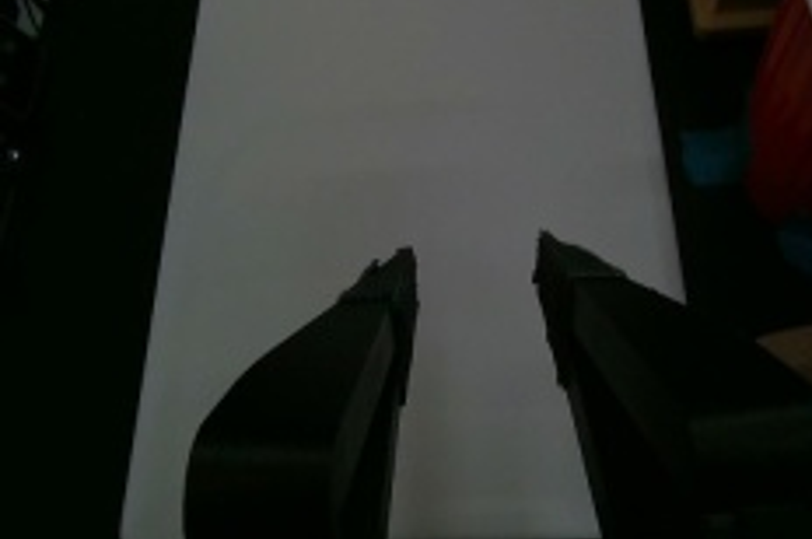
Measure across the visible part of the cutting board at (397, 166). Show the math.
Physical size ≈ 27.1 cm
Opposite edges: (175, 172), (658, 161)
Size in pixels = √((658 - 175)² + (172 - 161)²) = 483 px
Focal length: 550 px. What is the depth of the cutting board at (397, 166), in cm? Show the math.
Depth = focal length × physical size / size in pixels = 550 × 27.1 / 483 = 30.9 cm
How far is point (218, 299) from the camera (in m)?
0.292
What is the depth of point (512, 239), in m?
0.282
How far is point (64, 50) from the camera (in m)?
0.363
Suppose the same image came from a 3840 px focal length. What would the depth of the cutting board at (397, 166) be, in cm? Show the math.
Depth = focal length × physical size / size in pixels = 3840 × 27.1 / 483 = 215.5 cm
